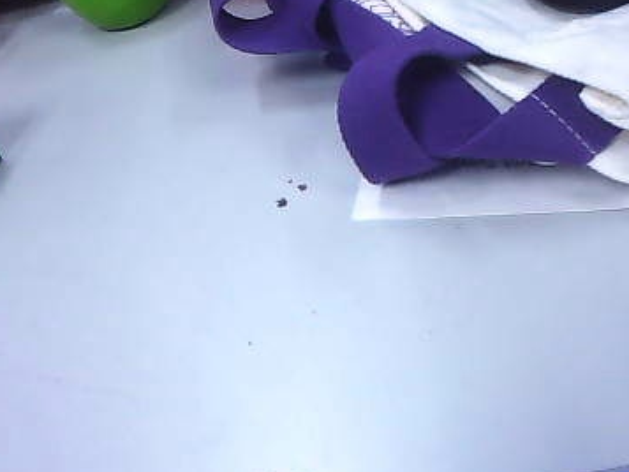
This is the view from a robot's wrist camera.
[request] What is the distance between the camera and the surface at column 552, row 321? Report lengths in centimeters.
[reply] Maybe 25.7 centimeters.
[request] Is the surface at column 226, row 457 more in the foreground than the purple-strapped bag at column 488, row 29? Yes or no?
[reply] yes
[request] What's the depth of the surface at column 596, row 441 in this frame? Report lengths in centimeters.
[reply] 22.4 centimeters, roughly.
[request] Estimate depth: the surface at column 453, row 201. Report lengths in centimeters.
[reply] Roughly 30.9 centimeters.
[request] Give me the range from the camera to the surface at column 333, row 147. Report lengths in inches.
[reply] 14.1 inches from the camera.
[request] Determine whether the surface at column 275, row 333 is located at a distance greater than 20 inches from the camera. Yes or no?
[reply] no
